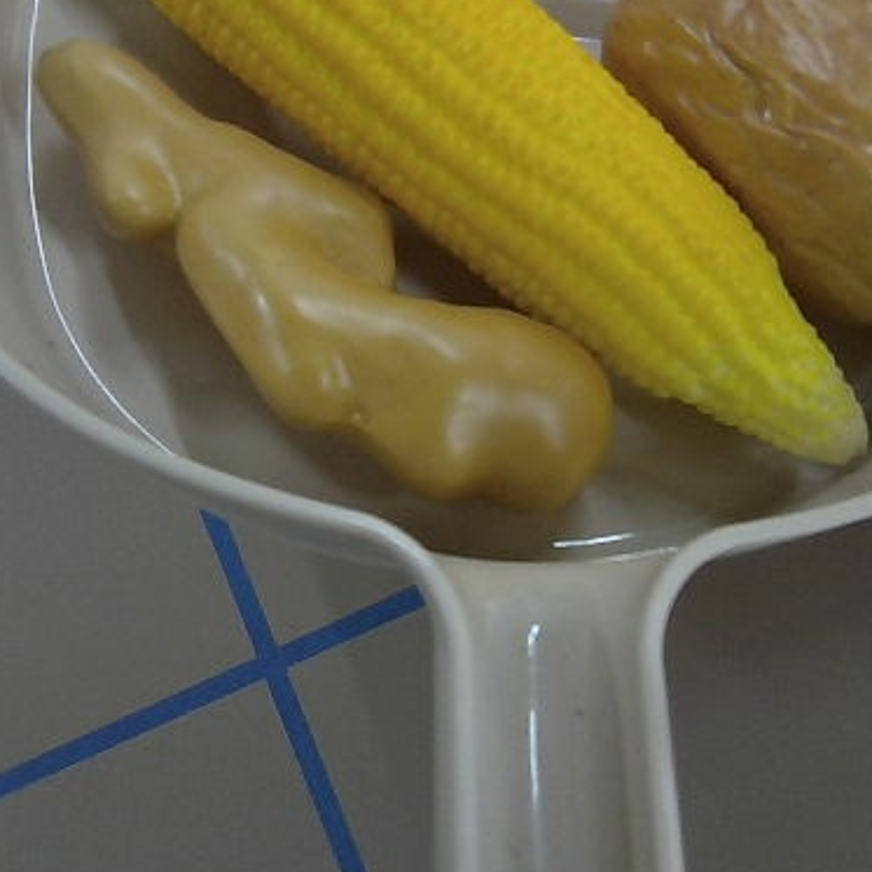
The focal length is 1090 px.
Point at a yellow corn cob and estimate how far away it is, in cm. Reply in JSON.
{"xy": [473, 143], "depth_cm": 18.0}
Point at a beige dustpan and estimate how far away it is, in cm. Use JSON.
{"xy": [555, 725], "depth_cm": 13.5}
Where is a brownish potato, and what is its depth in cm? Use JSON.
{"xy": [812, 118], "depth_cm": 18.2}
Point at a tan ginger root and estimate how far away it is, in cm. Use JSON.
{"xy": [335, 328], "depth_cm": 17.2}
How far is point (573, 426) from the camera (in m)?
0.178
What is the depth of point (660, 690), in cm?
13.5
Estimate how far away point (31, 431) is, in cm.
50.6
